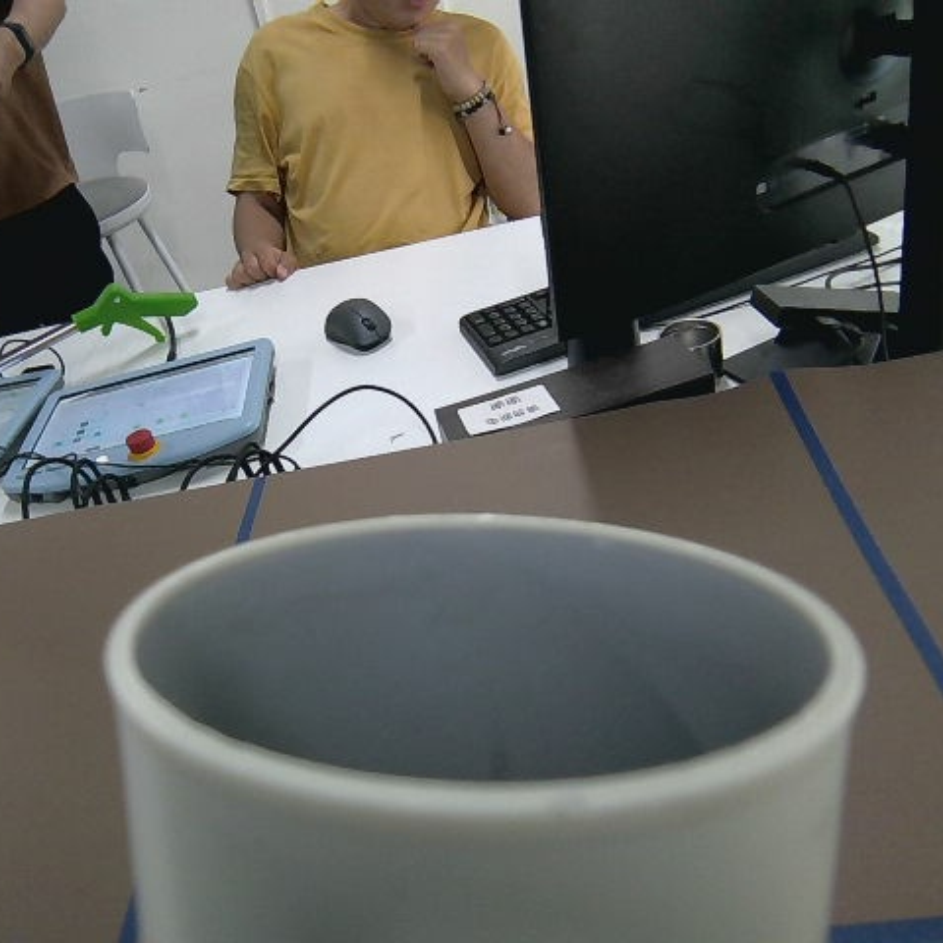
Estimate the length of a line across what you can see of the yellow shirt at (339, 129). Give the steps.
Real size ≈ 40.2 cm
Endpoints: (234, 153), (451, 104)
Apparent size = √((451 - 234)² + (153 - 104)²) = 222 px
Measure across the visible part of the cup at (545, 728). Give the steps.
Real size ≈ 6.9 cm
Endpoints: (118, 728), (849, 728)
Apparent size = 849 - 118 = 731 px
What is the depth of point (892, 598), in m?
0.474
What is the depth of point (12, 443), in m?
1.085
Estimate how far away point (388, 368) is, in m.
1.049
